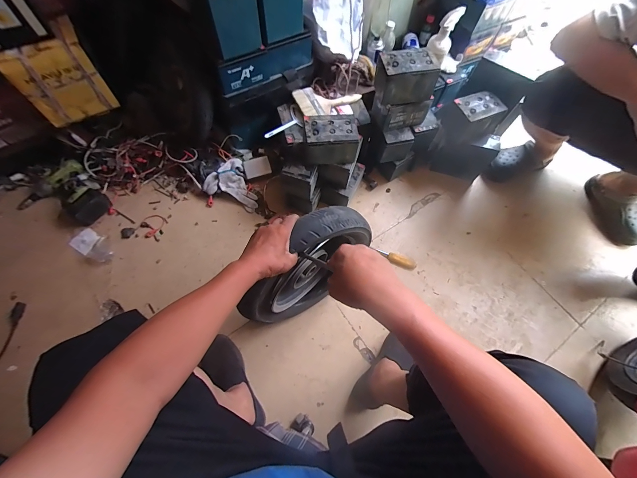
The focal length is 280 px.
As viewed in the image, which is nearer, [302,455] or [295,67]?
[302,455]

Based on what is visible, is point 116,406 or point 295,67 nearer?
point 116,406

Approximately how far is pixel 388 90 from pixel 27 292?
1.171 metres

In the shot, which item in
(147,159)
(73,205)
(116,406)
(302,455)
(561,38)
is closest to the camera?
(116,406)

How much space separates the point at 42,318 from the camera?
783 millimetres

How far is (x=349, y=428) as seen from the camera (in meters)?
0.732

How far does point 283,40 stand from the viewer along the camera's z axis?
0.778 m

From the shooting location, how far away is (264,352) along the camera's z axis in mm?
812

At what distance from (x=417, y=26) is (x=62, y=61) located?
43.65 inches

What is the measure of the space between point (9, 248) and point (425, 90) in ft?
4.306

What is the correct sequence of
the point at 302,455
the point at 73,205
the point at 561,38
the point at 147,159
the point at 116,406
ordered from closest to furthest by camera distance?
the point at 116,406
the point at 302,455
the point at 561,38
the point at 73,205
the point at 147,159

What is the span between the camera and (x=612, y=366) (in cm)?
80.2

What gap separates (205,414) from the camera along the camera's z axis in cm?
42.1

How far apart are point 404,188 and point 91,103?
3.275 feet

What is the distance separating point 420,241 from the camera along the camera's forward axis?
3.213 feet

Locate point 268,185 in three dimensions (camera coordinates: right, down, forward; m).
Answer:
(-0.180, -0.191, 1.015)

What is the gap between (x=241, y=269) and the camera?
0.475 m

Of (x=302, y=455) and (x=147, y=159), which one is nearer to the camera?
(x=302, y=455)

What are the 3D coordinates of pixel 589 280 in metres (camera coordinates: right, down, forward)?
(0.889, 0.137, 0.935)

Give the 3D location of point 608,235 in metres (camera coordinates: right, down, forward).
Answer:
(1.027, -0.012, 1.009)

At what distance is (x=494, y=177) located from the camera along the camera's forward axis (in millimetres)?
1068

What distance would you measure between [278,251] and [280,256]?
0.010m

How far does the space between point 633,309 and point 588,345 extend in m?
0.214
